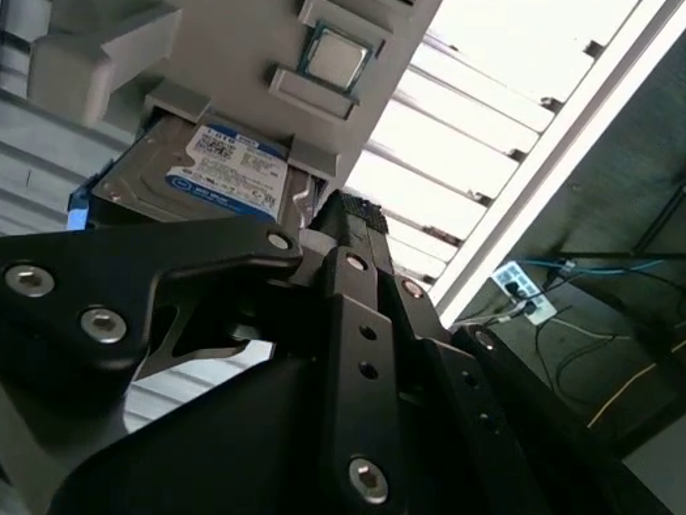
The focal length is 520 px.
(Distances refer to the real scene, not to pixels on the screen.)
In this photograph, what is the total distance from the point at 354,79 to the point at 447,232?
14.0 centimetres

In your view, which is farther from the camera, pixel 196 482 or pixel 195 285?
pixel 195 285

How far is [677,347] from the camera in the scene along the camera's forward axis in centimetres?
139.9

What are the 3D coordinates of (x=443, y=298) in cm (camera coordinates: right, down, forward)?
(8.3, 3.4, 43.7)

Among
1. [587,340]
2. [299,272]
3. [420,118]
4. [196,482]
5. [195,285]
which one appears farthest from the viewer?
[587,340]

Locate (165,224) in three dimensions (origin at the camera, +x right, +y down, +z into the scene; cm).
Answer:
(-3.4, -0.6, 9.7)

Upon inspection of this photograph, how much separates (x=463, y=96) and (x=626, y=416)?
5.558ft

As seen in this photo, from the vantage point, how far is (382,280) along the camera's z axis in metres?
0.13

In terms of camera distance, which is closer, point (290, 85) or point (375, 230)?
point (375, 230)

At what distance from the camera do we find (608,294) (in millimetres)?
1396

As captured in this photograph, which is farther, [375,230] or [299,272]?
[375,230]

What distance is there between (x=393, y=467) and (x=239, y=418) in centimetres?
2.2

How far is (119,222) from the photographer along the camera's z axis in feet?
0.73

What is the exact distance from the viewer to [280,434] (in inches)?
2.86

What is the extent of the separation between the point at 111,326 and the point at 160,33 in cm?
27.2

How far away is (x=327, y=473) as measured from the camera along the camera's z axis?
62 millimetres

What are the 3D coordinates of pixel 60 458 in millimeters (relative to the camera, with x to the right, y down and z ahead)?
(-34, 25, 61)

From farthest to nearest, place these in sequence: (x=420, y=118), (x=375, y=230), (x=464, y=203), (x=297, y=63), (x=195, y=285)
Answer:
(x=464, y=203) > (x=420, y=118) > (x=297, y=63) > (x=375, y=230) > (x=195, y=285)

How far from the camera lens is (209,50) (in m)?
0.32

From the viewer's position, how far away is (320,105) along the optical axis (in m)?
0.34

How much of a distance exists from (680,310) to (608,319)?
0.590 feet

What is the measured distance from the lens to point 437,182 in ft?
1.25
